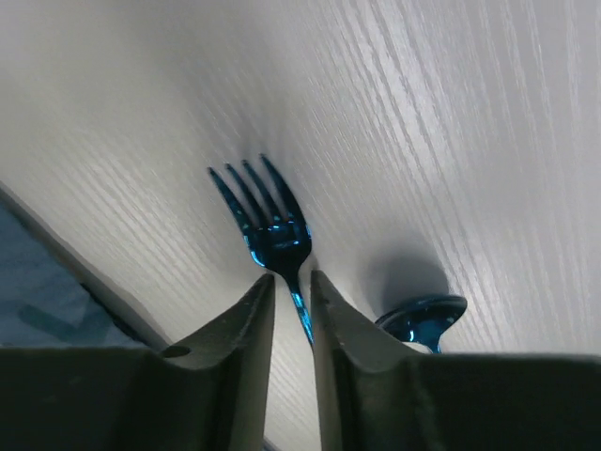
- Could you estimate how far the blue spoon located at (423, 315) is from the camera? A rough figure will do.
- 142 millimetres
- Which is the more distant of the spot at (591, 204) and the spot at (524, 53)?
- the spot at (591, 204)
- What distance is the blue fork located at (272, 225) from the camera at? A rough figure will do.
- 135 millimetres
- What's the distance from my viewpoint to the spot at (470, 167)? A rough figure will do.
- 127 millimetres
